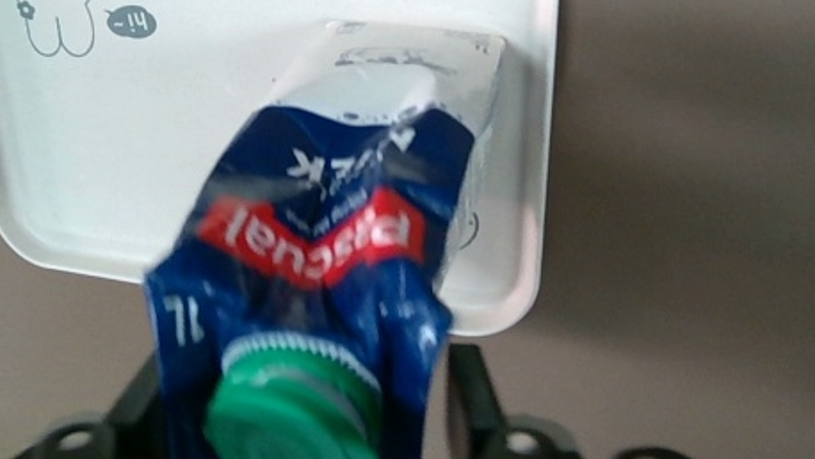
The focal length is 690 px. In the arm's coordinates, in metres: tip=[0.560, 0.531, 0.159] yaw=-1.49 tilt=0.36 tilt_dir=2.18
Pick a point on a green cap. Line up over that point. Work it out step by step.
Green cap: at (290, 427)
Spot straight below the gripper: (323, 379)
Gap right in the image ≈ 0.014 m (measured parallel to the ground, though from here the point appears left of the landing spot)
Gap up in the image ≈ 0.029 m (measured parallel to the ground, though from here the point appears below the landing spot)
Image right, in the arm's axes = (cos(yaw), sin(yaw)) = (cos(-1.49), sin(-1.49)) = (0.081, -0.997)
Image up, in the arm's axes = (-sin(yaw), cos(yaw)) = (0.997, 0.081)
Move = gap right × image right + gap up × image up = 0.014 × (0.081, -0.997) + 0.029 × (0.997, 0.081) = (0.030, -0.012) m
New position = tip + move = (0.560, 0.531) + (0.030, -0.012) = (0.590, 0.519) m
Distance to move = √(0.030² + (-0.012)²) = 0.032 m
Already lined up (within 0.02 m)? 0.032 ≥ 0.02, so no
